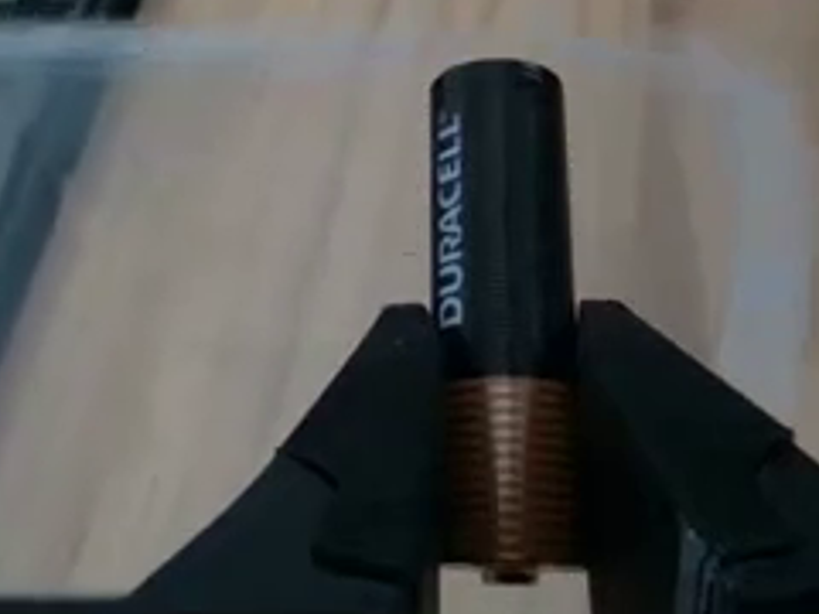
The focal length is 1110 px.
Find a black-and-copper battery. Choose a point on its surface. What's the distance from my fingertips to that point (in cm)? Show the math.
Where the fingertips would meet: pixel (471, 363), depth ≈ 11.0 cm
Black-and-copper battery: pixel (503, 247), depth ≈ 10.2 cm
Forward = object depth - fingertip depth = 10.2 - 11.0 = -0.8 cm
Right of the fingertips ≈ 0.2 cm
Down from the fingertips ≈ -1.2 cm
Total distance = √(forward² + right² + down²) = √((-0.8)² + 0.2² + (-1.2)²) = 1.5 cm
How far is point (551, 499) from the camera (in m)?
0.091
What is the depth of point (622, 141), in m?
0.399
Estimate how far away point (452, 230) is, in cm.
10.5
